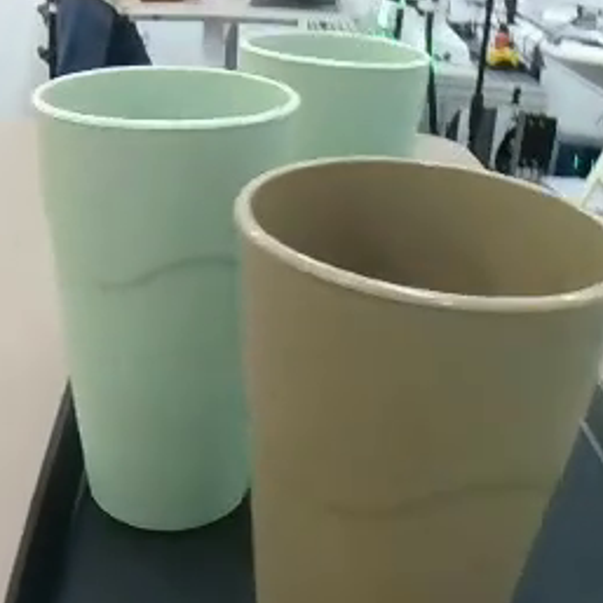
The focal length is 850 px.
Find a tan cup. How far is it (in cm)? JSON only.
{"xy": [425, 458], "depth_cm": 16.7}
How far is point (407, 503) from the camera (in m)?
0.174
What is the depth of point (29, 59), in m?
2.929
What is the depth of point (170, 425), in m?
0.283
